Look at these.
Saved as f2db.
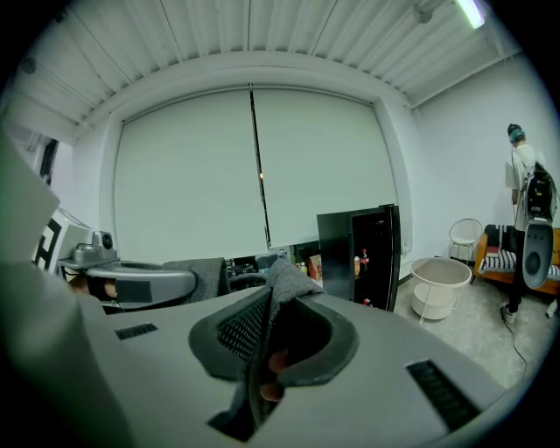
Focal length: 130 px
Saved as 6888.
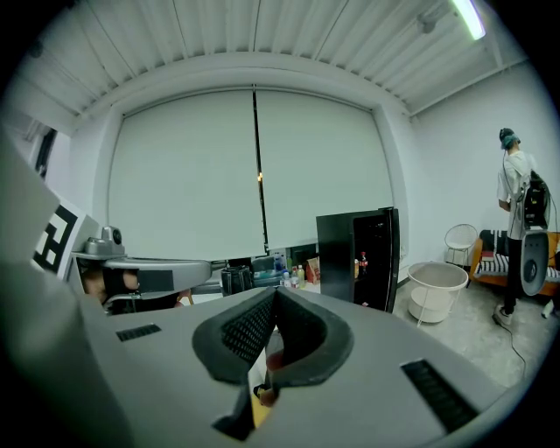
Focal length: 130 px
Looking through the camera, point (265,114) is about 115 cm away.
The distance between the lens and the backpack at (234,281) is 97 cm.
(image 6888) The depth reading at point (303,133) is 122 cm.
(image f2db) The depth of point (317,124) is 123 cm.
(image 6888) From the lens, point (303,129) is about 122 cm away.
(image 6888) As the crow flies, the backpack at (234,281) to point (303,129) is 158 cm.
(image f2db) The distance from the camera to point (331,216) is 79 cm.
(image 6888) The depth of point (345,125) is 133 cm.
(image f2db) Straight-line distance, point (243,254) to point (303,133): 132 cm.
